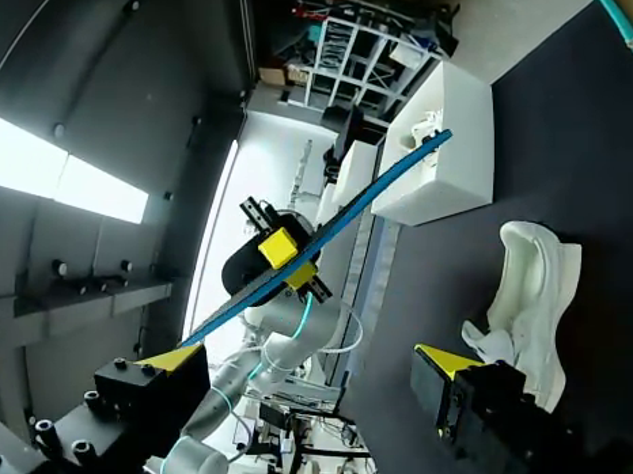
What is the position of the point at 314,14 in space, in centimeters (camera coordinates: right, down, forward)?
(-0.9, -250.9, 249.2)

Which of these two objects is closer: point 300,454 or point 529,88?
point 529,88

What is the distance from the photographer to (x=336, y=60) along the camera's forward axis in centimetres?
333.4

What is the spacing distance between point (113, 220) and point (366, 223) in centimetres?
319.5

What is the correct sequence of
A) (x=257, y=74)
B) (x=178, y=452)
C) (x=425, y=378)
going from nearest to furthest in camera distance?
(x=425, y=378)
(x=178, y=452)
(x=257, y=74)

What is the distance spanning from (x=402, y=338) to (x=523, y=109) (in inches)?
24.67

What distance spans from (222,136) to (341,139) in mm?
2308

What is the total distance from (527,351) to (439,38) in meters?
3.33

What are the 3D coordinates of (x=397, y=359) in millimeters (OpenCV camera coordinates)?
(220, 328, 699)

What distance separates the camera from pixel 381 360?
794mm

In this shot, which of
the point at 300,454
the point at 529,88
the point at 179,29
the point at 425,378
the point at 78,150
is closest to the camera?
the point at 425,378

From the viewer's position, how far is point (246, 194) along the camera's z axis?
4.78 metres

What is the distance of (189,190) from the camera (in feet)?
15.26

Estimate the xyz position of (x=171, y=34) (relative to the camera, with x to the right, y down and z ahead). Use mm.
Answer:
(-1845, -2644, 2648)

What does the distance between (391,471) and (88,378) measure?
412.5 cm

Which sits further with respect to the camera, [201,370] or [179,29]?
[179,29]

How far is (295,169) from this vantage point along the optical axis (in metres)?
4.80

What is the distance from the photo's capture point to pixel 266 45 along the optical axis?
3921 mm

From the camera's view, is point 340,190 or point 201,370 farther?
point 340,190

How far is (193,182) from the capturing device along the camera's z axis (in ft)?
15.30

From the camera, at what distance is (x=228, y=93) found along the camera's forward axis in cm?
461.6

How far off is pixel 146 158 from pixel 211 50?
1.91m

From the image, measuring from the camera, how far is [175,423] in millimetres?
69
